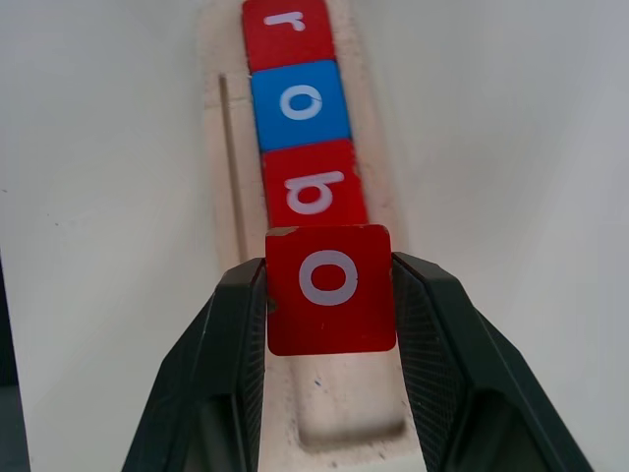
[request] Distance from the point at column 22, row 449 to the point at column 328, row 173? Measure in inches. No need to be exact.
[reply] Approximately 5 inches.
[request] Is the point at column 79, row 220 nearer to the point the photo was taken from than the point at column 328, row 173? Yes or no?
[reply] No.
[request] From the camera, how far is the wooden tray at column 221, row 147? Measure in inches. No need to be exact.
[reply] Approximately 6 inches.
